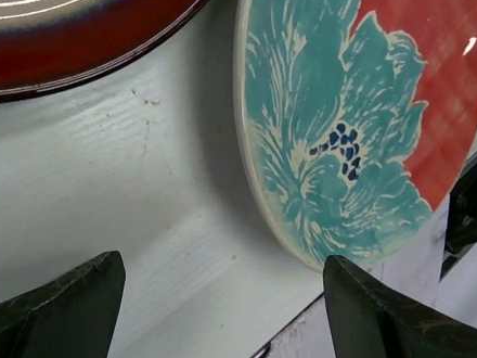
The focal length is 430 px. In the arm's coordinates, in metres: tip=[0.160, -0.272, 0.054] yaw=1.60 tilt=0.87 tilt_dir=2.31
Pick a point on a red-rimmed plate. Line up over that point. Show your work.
Red-rimmed plate: pixel (8, 24)
Spot straight below the gripper: (163, 232)
Offset right in the picture ≈ -0.048 m
Offset up in the picture ≈ 0.077 m
Picture right, in the arm's axes = (cos(yaw), sin(yaw)) = (cos(1.60), sin(1.60)) = (-0.029, 1.000)
Picture up, in the arm's axes = (-sin(yaw), cos(yaw)) = (-1.000, -0.029)
Move = offset right × picture right + offset up × picture up = -0.048 × (-0.029, 1.000) + 0.077 × (-1.000, -0.029) = (-0.076, -0.050) m
Target = tip + move = (0.160, -0.272) + (-0.076, -0.050) = (0.084, -0.322) m
Length of the move = √((-0.076)² + (-0.050)²) = 0.091 m
Lined up already (within 0.02 m)? 0.091 ≥ 0.02, so no
